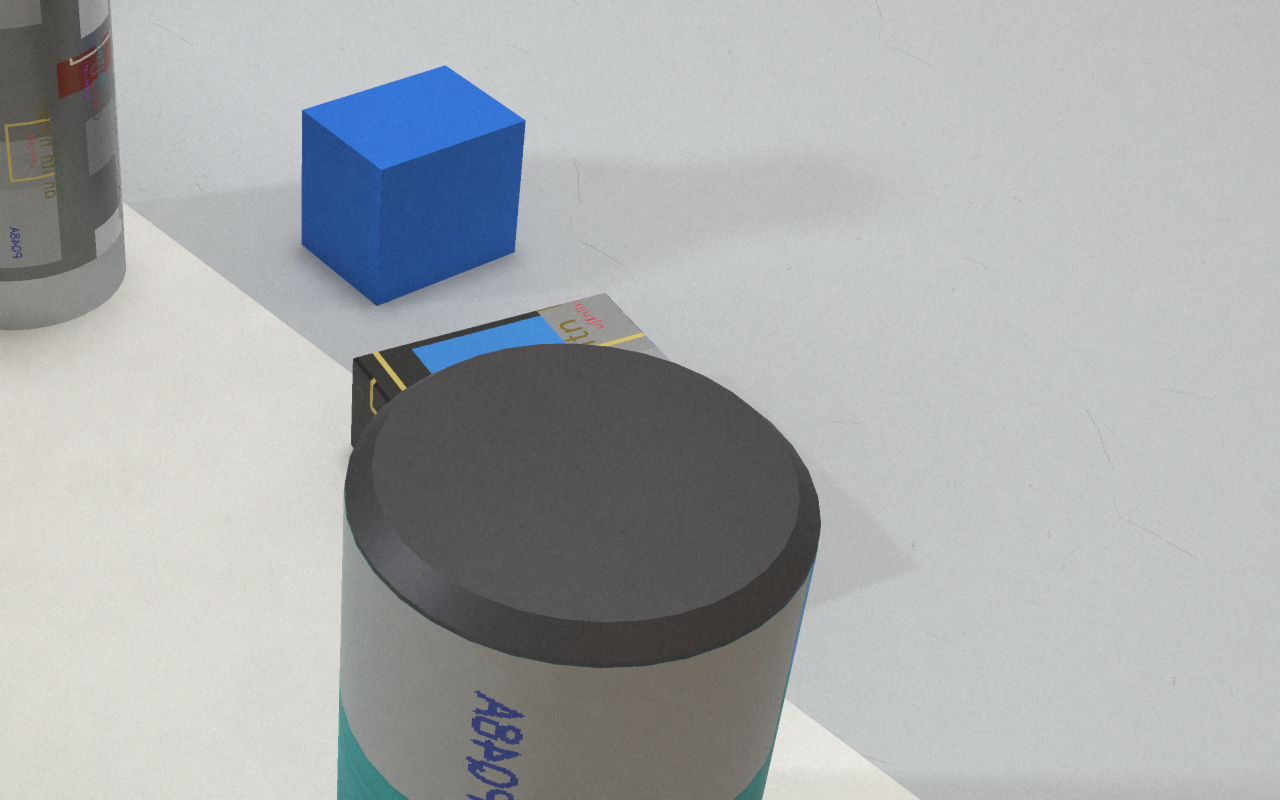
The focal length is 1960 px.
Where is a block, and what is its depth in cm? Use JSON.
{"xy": [410, 182], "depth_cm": 50.4}
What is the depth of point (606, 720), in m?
0.283
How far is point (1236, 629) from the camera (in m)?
0.456
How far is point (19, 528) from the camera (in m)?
0.436
